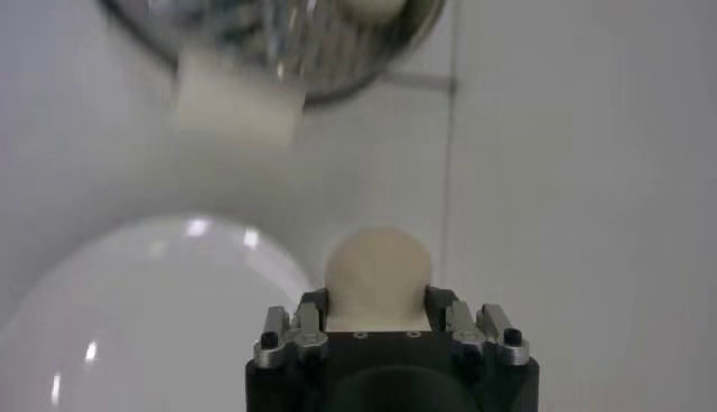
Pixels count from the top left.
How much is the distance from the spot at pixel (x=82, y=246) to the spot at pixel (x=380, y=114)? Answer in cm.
38.9

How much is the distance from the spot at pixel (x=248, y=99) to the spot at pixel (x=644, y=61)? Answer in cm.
96.1

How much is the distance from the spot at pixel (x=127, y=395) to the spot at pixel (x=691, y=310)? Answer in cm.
116.2

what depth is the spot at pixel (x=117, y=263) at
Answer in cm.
37.9

